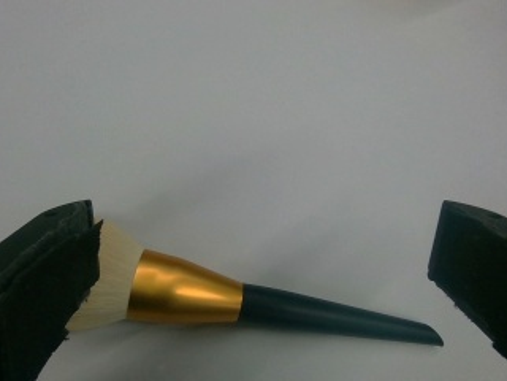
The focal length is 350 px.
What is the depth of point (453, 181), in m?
0.219
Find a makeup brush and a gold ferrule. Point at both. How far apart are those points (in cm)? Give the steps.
Makeup brush: pixel (154, 289), depth ~ 14.5 cm
Gold ferrule: pixel (179, 292), depth ~ 14.7 cm
Difference across the image ~ 1.1 cm
Depth difference = 14.7 - 14.5 = 0.2 cm
Distance = sqrt(difference across the image**2 + depth difference**2) = sqrt(1.1**2 + 0.2**2) = 1.1 cm
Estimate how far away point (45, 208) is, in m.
0.180
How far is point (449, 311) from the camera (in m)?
0.177
